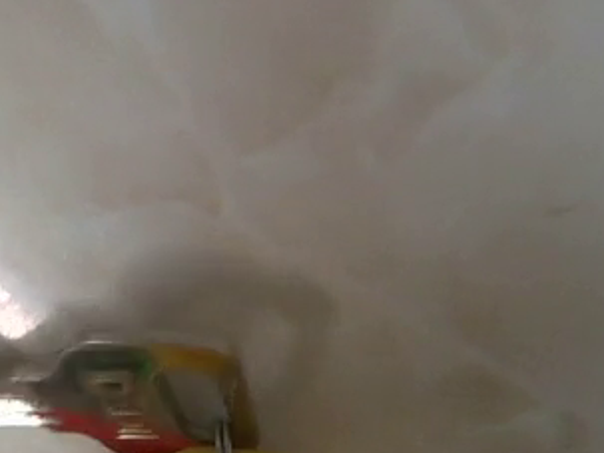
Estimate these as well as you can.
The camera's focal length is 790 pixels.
camera-to-spot at pixel (439, 370) distance ... 9.4 centimetres.
the spot at pixel (419, 36) distance from viewpoint ... 8.3 centimetres.
dist the spot at pixel (587, 140) to the spot at pixel (439, 370) ... 3.1 centimetres.
distance the spot at pixel (419, 36) to the spot at pixel (423, 422) ... 4.5 centimetres.
